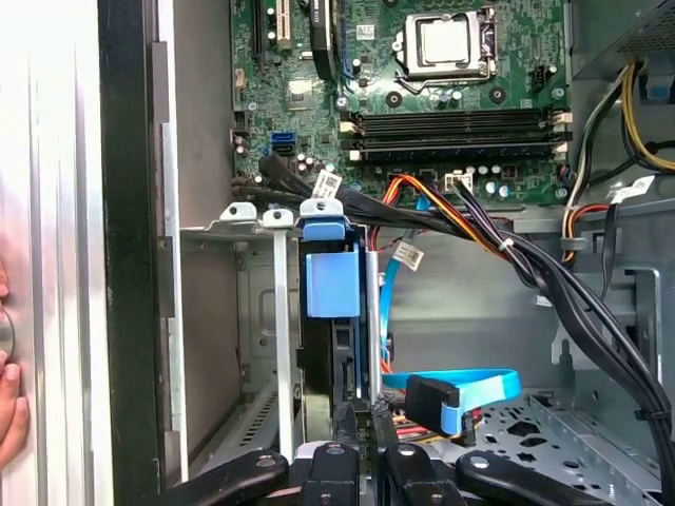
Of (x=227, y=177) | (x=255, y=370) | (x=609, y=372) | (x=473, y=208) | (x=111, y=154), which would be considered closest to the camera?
(x=111, y=154)

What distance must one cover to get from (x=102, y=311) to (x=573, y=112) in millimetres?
400

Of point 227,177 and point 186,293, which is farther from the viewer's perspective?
point 227,177

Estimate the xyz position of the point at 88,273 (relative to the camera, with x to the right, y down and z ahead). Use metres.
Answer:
(-0.205, 0.013, 0.339)

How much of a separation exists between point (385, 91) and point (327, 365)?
8.54 inches

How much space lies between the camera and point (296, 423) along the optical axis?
0.581 ft

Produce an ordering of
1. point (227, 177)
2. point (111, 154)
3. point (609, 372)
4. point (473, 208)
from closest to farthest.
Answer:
point (111, 154) < point (609, 372) < point (473, 208) < point (227, 177)

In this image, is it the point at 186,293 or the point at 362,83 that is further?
the point at 362,83

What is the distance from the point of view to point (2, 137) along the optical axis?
0.342 m

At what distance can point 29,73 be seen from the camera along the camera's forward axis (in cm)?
34.0

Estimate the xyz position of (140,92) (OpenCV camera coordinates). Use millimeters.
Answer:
(-74, -62, 155)

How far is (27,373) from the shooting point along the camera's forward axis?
0.344 meters

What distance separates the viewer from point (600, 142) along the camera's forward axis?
1.002ft

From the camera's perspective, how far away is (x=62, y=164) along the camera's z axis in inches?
13.36

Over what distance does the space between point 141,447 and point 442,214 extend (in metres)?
0.199

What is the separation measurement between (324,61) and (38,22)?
259mm

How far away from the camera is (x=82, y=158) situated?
33.8cm

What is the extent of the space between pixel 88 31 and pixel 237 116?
154 mm

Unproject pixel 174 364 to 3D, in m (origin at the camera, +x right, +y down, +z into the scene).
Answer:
(-0.064, 0.042, 0.163)

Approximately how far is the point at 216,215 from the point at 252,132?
80 millimetres

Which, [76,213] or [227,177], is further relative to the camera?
[76,213]

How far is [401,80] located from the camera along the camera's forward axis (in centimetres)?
30.5

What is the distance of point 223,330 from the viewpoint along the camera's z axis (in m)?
0.282
